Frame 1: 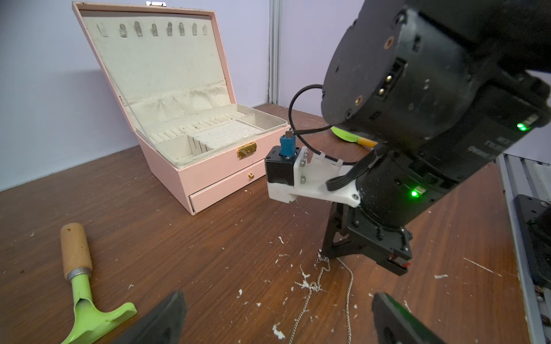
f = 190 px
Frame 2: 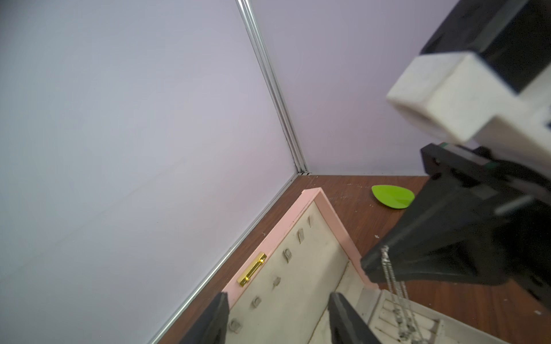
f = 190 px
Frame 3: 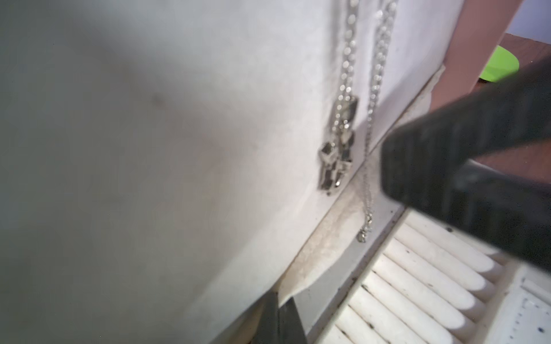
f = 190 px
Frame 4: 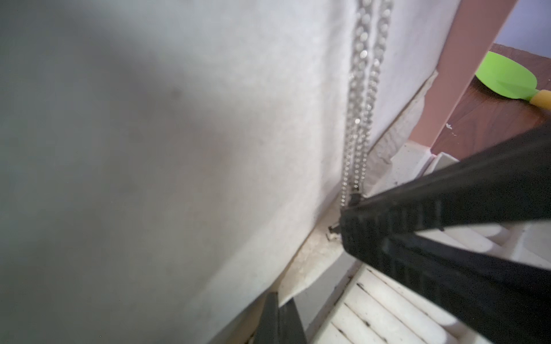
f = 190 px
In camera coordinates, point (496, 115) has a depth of twenty-five centimetres.
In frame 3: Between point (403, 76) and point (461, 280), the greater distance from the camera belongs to point (461, 280).
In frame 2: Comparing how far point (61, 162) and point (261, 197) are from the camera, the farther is point (261, 197).
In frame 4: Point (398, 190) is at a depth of seven centimetres.
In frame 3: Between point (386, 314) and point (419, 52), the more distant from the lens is point (386, 314).
